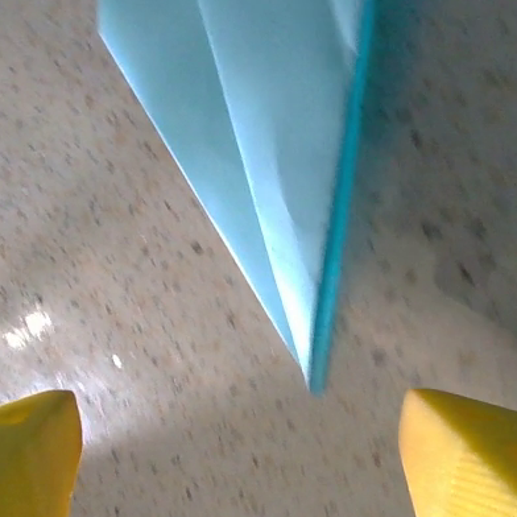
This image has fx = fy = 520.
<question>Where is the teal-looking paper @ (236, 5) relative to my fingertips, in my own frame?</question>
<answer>0.0 inches left, then 2.5 inches up, then 2.8 inches forward</answer>
